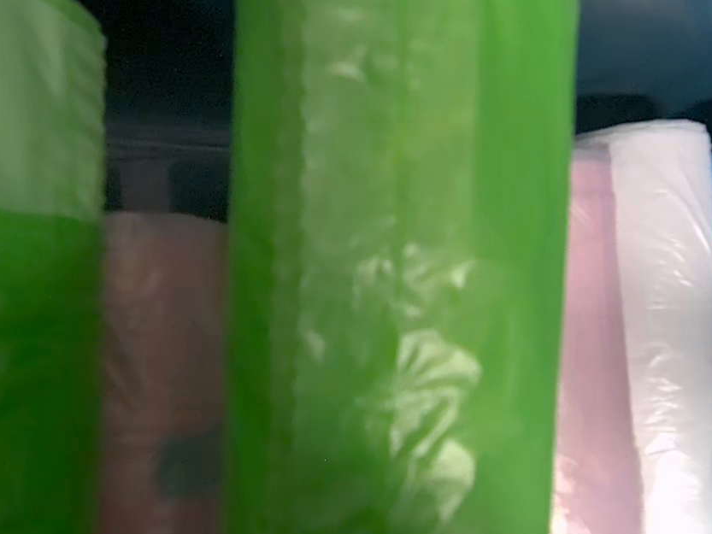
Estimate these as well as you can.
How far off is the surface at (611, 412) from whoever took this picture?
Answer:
135 mm
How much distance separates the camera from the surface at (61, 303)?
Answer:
71 mm
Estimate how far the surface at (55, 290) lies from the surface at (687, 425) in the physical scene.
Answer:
150 mm
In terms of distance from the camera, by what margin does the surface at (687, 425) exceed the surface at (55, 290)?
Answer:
79 mm
